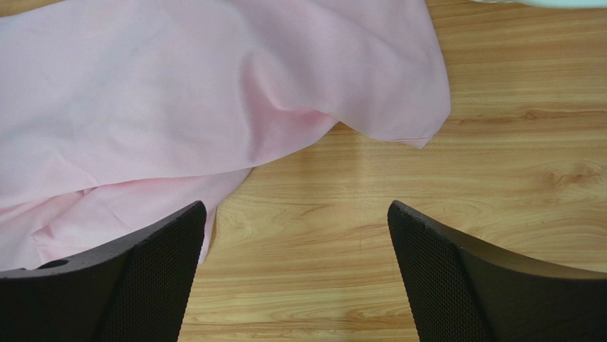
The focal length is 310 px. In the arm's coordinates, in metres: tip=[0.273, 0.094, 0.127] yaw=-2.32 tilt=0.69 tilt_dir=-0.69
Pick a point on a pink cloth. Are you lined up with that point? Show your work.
Pink cloth: at (165, 92)
Spot straight below the gripper: (306, 162)
Gap right in the picture ≈ -0.110 m
Gap up in the picture ≈ 0.060 m
Picture right, in the arm's axes = (cos(yaw), sin(yaw)) = (cos(-2.32), sin(-2.32)) = (-0.681, -0.732)
Picture up, in the arm's axes = (-sin(yaw), cos(yaw)) = (0.732, -0.681)
Move = gap right × picture right + gap up × picture up = -0.110 × (-0.681, -0.732) + 0.060 × (0.732, -0.681) = (0.119, 0.040) m
Goal = tip + move = (0.273, 0.094) + (0.119, 0.040) = (0.392, 0.134) m
Distance to move = √(0.119² + 0.040²) = 0.126 m
Lined up (within 0.02 m)? 0.126 ≥ 0.02, so no
